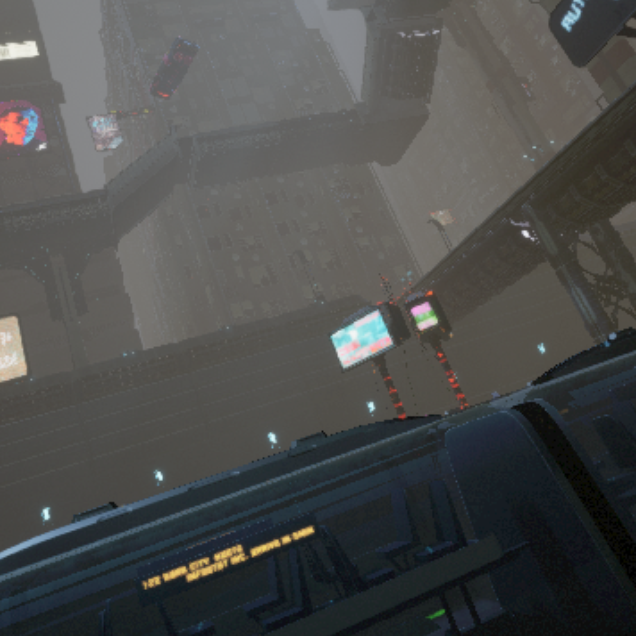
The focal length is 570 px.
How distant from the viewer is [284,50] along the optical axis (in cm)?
5396

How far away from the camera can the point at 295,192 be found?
5024cm

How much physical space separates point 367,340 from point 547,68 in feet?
208

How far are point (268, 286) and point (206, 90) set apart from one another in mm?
20487

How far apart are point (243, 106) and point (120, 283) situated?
1986 centimetres

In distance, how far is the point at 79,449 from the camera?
91.3 ft

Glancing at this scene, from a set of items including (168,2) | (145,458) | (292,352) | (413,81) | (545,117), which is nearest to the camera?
(145,458)

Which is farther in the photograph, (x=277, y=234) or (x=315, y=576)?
(x=277, y=234)

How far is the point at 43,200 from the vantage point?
32.3 meters

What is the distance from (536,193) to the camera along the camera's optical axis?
24.1 m

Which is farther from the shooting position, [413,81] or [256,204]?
[256,204]

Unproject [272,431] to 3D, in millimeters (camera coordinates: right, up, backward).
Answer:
(-2596, -5993, -31141)

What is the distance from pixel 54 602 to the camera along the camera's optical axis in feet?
83.6

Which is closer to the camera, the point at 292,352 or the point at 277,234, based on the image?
the point at 292,352

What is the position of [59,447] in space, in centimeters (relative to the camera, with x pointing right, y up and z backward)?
(-1293, -639, -2779)

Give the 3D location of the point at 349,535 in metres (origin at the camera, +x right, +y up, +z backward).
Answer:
(0.60, -4.68, -12.96)

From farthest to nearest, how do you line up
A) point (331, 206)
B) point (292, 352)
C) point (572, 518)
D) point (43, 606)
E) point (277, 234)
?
1. point (331, 206)
2. point (277, 234)
3. point (292, 352)
4. point (43, 606)
5. point (572, 518)

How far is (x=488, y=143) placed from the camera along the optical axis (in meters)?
78.2

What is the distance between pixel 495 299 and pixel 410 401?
31.0ft

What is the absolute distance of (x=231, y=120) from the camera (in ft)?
161

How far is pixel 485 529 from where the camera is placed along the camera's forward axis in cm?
890

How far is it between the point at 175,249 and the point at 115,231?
13.2m

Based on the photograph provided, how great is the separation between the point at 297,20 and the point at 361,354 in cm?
4931
